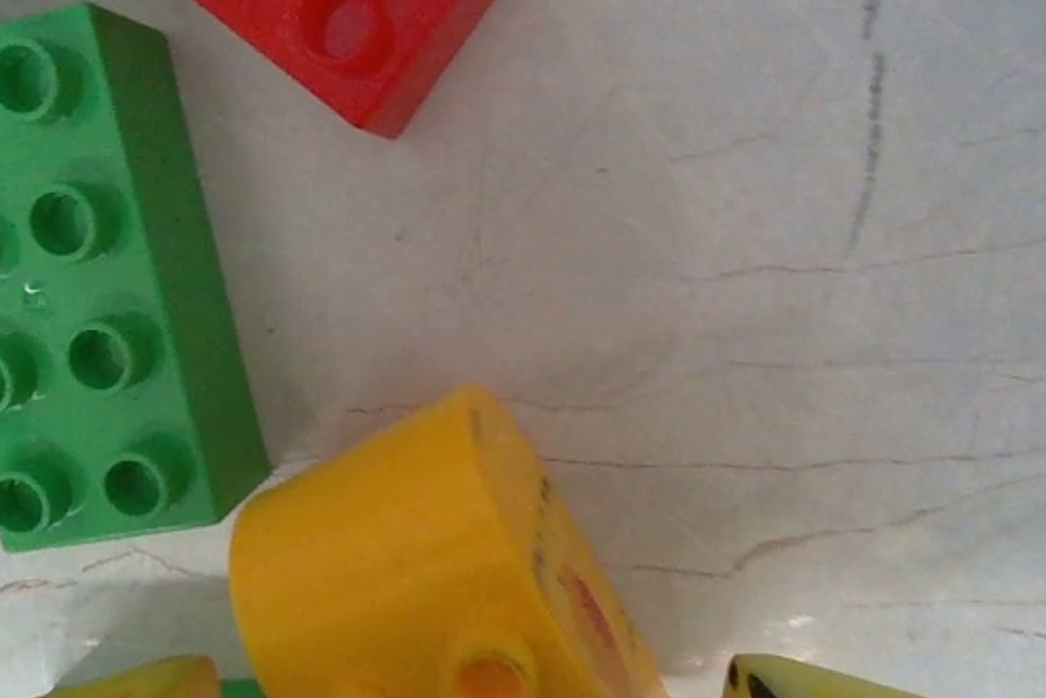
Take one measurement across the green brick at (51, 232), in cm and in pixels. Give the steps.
Real span: about 6.2 cm
Edges: (1, 26), (126, 533)
Apparent span = sqrt((126 - 1)^2 + (533 - 26)^2) = 522 px
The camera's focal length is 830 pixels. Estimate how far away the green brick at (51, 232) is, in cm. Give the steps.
Distance from the camera = focal length * real span / apparent span = 830 * 6.2 / 522 = 9.9 cm
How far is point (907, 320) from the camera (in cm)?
10.7
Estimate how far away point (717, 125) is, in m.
0.105
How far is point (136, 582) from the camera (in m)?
0.130
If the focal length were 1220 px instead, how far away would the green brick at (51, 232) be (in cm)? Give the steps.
Distance from the camera = focal length * real span / apparent span = 1220 * 6.2 / 522 = 14.5 cm
